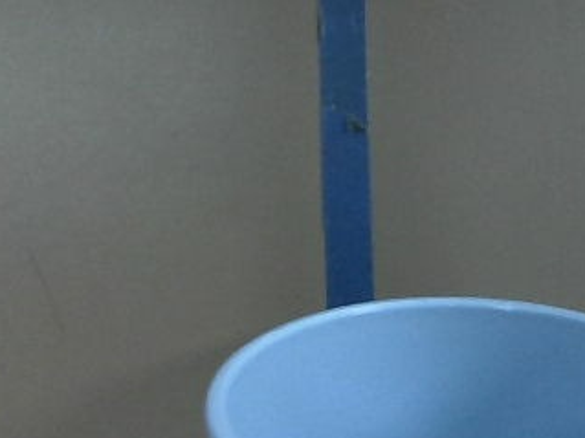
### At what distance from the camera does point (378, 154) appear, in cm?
Roughly 18.0 cm from the viewpoint.

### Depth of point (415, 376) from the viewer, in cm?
I'd say 16.6 cm.

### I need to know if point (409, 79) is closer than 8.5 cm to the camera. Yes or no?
no

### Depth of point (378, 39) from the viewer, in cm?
I'd estimate 17.9 cm.

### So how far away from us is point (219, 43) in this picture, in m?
Roughly 0.179 m from the viewpoint.

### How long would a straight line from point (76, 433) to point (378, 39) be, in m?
Estimated: 0.102 m.

